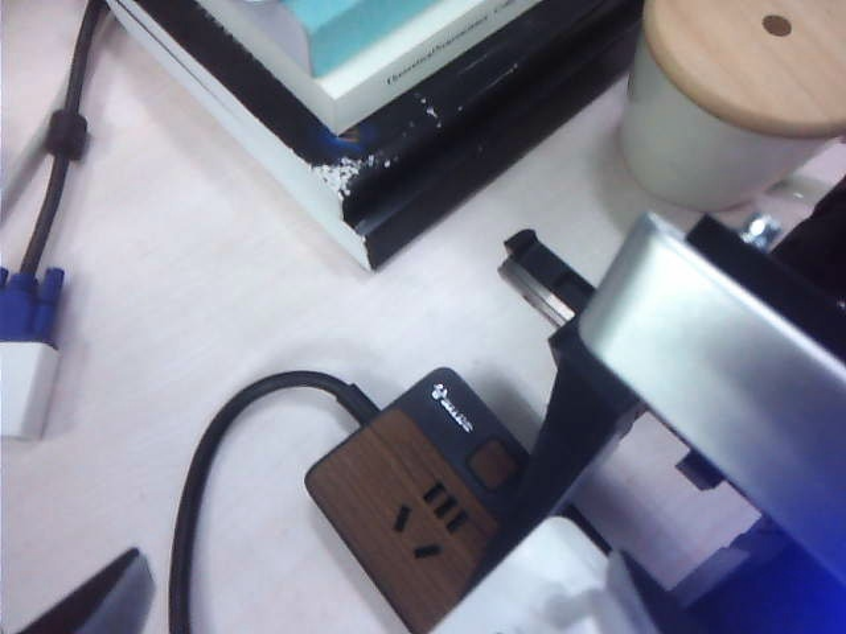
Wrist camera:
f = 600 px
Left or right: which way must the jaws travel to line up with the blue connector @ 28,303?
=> left
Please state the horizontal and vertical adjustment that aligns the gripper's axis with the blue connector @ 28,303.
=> left: 16.6 cm and down: 4.0 cm
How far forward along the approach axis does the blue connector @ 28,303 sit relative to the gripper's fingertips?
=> 16.3 cm
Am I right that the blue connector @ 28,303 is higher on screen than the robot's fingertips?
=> yes
